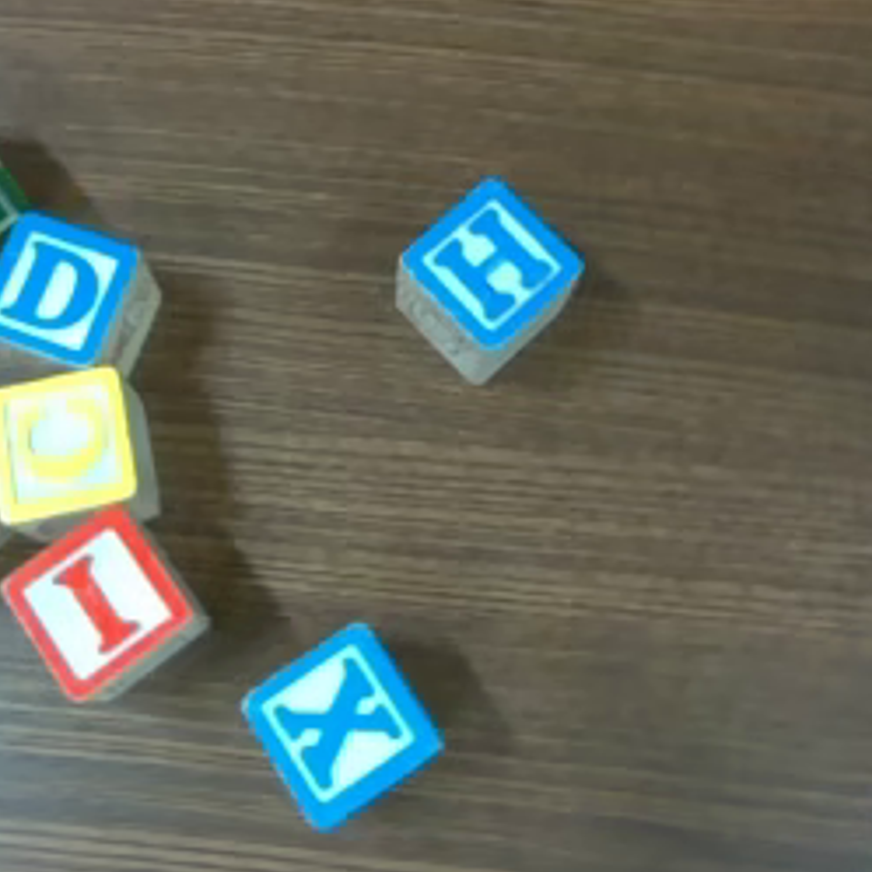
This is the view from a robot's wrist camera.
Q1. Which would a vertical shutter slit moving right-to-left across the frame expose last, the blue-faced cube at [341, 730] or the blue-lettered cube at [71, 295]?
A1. the blue-lettered cube

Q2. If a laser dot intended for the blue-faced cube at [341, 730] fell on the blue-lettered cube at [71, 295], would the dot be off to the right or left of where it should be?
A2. left

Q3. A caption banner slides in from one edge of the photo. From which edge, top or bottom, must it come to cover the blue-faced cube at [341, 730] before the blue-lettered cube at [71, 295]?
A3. bottom

